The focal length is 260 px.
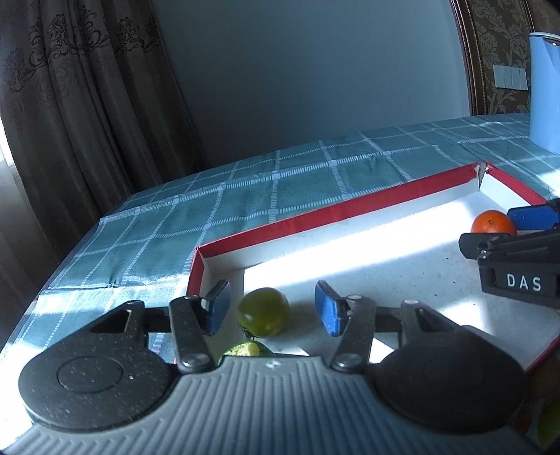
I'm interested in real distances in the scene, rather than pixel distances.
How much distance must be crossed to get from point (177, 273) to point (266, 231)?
109 mm

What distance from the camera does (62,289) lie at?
0.29 m

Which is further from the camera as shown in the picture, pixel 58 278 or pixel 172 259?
pixel 58 278

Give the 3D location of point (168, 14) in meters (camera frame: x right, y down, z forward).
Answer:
(-0.491, -0.975, 0.861)

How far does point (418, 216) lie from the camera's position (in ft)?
0.74

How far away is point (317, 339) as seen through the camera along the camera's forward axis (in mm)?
156

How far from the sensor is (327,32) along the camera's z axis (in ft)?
2.61

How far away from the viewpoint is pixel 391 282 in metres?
0.18

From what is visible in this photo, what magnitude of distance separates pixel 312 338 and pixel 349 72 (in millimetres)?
1006

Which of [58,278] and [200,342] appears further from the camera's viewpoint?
[58,278]

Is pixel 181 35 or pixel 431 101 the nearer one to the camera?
pixel 431 101

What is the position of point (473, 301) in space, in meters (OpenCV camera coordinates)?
(0.140, 0.056, 0.137)

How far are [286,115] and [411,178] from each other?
0.85m

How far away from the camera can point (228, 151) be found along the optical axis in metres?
1.21

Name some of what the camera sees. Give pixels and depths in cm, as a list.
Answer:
- green fruit [263, 312]: 15.6 cm

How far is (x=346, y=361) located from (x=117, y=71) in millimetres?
1050

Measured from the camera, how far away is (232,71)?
986mm

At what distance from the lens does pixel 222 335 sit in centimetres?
17.7
